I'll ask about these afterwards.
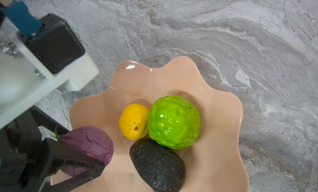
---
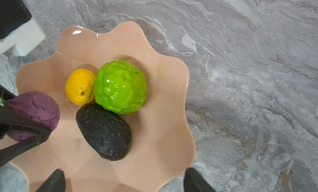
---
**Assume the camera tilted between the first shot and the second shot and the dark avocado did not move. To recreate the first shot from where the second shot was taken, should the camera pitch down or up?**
up

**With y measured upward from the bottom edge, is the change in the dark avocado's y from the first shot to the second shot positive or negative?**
positive

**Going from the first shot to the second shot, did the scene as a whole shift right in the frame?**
no

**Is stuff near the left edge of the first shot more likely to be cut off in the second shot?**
yes

